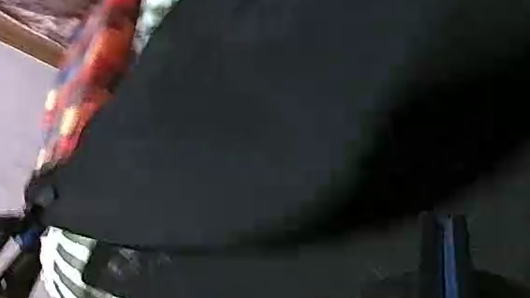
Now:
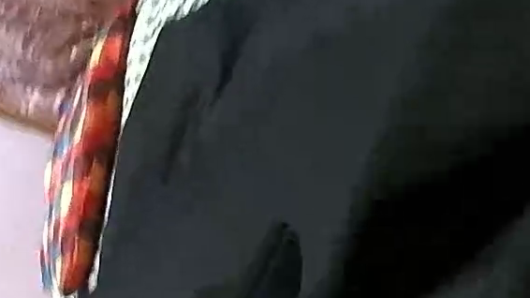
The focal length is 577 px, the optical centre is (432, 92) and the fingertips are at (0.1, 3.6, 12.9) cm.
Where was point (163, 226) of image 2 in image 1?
[170, 129]
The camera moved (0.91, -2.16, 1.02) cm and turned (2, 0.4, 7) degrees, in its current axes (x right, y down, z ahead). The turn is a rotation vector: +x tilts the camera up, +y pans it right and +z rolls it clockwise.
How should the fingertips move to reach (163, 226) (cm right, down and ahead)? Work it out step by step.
Match in image 1: (170, 129)
Lens distortion: too large to triangulate
Estimated depth: about 33.0 cm
Right of the camera: about -17.0 cm
Down from the camera: about 8.5 cm
From the fingertips = (right, down, depth) - fingertips = (-17.0, 8.5, 33.0) - (0.1, 3.6, 12.9) = (-17.1, 4.9, 20.1) cm
If I closed now, would that point be between the fingertips? no
